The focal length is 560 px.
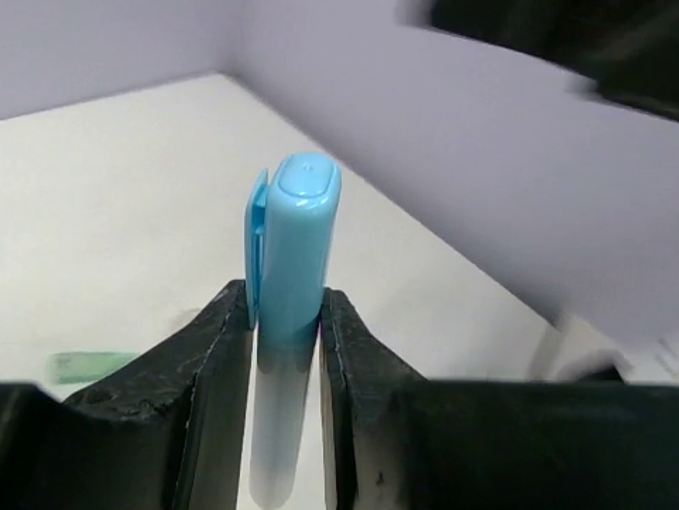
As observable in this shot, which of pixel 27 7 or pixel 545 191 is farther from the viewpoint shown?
pixel 545 191

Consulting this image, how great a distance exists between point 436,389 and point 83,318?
545 millimetres

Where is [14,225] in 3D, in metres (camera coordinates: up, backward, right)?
(0.031, -0.552, -0.336)

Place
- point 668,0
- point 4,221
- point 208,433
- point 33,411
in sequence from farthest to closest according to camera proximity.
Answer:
point 4,221, point 668,0, point 208,433, point 33,411

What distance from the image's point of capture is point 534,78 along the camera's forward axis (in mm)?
752

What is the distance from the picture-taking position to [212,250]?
2.126ft

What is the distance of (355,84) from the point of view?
0.904m

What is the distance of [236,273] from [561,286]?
1.621 ft

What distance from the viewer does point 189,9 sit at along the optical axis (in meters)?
0.768

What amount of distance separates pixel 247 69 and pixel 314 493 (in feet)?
2.445

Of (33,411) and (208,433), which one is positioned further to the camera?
(208,433)

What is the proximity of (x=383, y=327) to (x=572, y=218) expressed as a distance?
1.079 ft

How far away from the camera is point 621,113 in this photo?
2.333 feet

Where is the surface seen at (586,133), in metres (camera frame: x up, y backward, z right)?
(0.161, -0.743, 0.326)

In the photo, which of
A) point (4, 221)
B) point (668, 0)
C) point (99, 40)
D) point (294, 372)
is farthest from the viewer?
point (99, 40)

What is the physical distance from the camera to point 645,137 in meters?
0.708

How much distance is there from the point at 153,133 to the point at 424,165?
418 millimetres

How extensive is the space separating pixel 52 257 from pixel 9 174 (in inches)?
5.18

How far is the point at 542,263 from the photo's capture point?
84.7 centimetres

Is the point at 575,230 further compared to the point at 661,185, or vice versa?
the point at 575,230

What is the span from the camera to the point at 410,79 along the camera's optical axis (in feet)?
2.785

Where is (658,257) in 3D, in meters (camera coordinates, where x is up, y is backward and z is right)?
(-0.003, -0.755, 0.423)

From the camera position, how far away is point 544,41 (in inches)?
10.47
